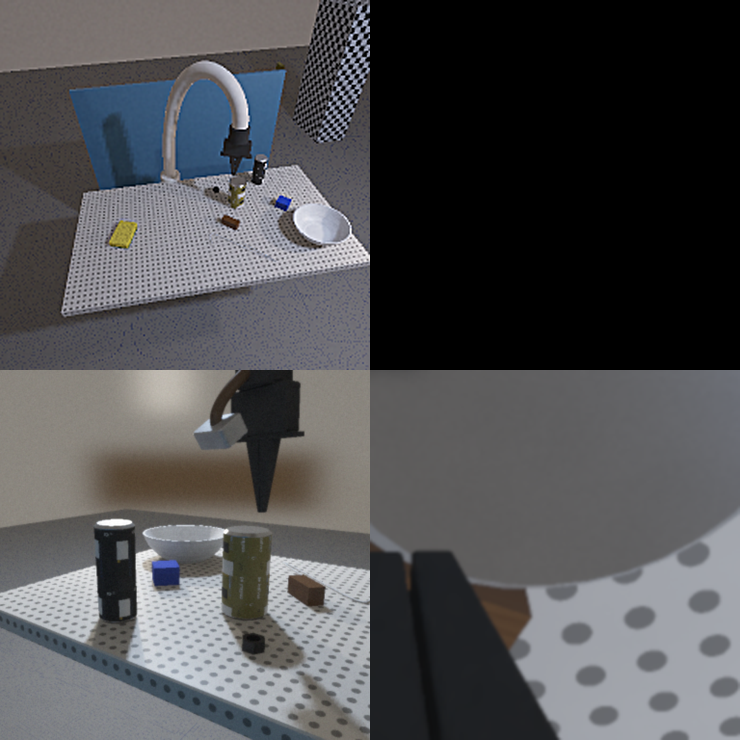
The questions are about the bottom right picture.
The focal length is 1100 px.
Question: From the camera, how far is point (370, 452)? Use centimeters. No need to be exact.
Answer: Close to 13 centimeters.

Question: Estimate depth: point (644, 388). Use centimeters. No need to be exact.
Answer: That's 13 centimeters.

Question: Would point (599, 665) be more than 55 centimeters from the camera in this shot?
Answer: No

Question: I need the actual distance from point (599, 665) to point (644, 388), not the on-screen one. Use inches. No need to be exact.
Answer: Approximately 8 inches.

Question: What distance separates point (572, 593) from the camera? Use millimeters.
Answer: It's roughly 317 millimeters from the lens.

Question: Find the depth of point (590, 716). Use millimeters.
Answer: It's roughly 350 millimeters from the lens.

